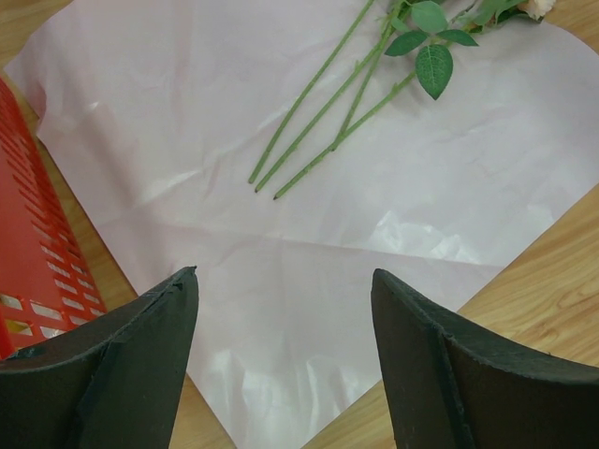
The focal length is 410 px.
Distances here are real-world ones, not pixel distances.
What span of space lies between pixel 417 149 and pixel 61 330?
1.176 ft

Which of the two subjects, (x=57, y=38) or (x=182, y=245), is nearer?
(x=182, y=245)

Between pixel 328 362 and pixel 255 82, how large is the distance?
0.309 m

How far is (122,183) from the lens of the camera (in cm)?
40.8

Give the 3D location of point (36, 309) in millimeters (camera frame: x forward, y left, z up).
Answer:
(223, 149, -48)

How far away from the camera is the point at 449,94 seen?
452 millimetres

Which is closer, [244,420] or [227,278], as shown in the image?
[244,420]

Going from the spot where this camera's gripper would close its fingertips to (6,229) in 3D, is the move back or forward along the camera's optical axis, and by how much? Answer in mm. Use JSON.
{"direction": "forward", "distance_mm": 86}

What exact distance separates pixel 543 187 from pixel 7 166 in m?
0.482

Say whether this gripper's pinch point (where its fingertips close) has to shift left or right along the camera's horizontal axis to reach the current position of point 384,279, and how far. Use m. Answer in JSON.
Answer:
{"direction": "right", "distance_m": 0.034}

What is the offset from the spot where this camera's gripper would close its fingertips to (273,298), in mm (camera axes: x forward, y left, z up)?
(226, 18, -50)

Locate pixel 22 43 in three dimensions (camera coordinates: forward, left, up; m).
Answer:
(0.477, 0.336, 0.220)

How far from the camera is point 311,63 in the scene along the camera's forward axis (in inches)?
18.35

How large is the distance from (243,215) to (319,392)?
0.588 ft

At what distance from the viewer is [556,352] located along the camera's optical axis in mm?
360

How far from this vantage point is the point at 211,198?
40.9cm

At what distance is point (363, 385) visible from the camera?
350 mm

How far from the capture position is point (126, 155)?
414mm

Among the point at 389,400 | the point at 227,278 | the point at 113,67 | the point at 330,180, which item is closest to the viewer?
the point at 389,400

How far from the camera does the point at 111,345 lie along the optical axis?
77mm

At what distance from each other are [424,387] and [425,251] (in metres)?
0.312

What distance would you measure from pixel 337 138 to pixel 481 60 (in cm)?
19.8

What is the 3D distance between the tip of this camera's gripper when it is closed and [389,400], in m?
0.055

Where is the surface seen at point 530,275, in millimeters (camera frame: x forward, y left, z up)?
(384, -216, -48)

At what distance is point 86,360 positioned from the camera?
0.066 meters

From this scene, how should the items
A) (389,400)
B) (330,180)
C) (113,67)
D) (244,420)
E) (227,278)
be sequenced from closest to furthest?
(389,400) < (244,420) < (227,278) < (330,180) < (113,67)
